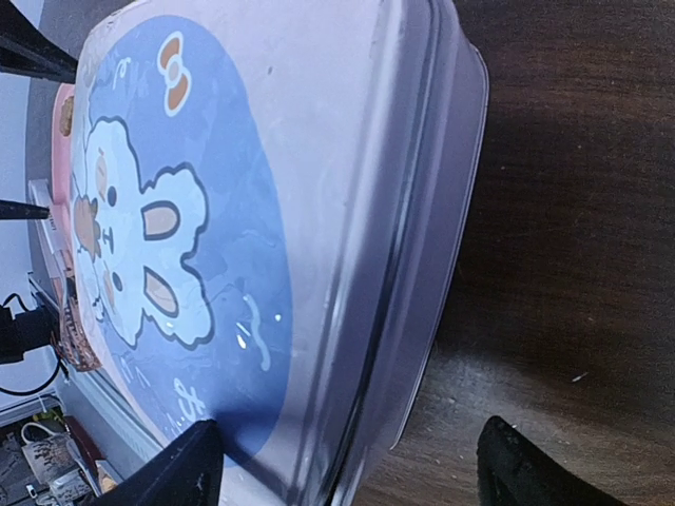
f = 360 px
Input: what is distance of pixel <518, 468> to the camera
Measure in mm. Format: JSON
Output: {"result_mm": 64}
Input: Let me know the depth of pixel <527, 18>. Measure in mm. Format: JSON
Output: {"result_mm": 91}
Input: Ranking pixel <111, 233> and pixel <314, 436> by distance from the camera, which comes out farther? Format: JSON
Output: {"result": "pixel <111, 233>"}
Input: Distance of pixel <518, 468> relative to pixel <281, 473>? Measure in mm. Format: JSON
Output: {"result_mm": 59}
